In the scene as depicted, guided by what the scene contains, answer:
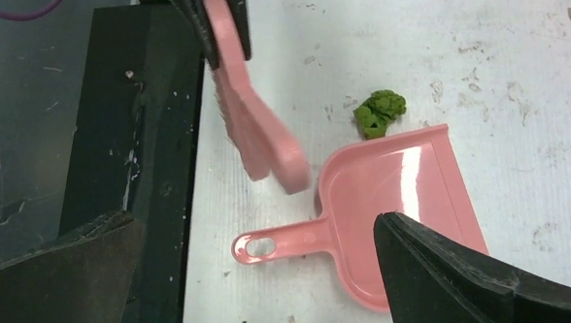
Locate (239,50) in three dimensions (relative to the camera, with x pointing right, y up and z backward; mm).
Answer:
(-22, 52, -198)

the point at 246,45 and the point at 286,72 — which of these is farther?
the point at 286,72

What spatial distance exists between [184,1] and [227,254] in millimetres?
241

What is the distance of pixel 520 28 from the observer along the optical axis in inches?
15.79

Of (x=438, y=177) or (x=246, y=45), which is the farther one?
(x=438, y=177)

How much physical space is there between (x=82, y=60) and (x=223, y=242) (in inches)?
10.42

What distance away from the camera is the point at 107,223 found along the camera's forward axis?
12.2 cm

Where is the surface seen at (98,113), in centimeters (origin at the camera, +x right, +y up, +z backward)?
(-19.8, 5.0, -43.6)

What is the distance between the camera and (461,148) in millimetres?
378

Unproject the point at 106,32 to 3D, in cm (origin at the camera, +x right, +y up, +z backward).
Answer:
(-20.1, 14.5, -46.3)

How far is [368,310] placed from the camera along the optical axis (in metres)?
0.352

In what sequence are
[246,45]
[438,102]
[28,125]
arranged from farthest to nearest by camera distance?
[28,125], [438,102], [246,45]

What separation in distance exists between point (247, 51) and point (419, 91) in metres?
0.235

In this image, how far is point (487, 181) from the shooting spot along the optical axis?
0.368 meters

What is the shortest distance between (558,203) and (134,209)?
14.79 inches

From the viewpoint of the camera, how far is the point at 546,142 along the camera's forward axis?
37.0 cm

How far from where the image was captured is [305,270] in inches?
14.47

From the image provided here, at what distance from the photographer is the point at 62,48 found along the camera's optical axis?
46.8cm

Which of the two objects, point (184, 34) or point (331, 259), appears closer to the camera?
point (331, 259)

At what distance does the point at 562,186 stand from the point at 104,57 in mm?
460

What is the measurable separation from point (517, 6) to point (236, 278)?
1.193 feet

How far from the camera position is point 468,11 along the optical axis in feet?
1.354

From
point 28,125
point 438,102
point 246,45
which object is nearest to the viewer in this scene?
point 246,45
